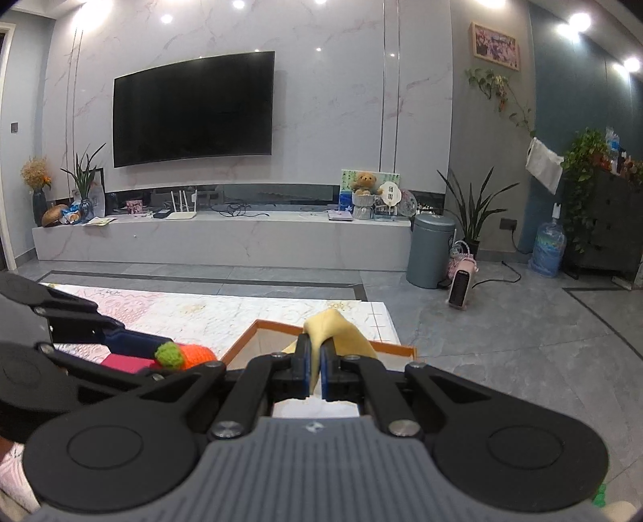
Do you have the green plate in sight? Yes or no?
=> No
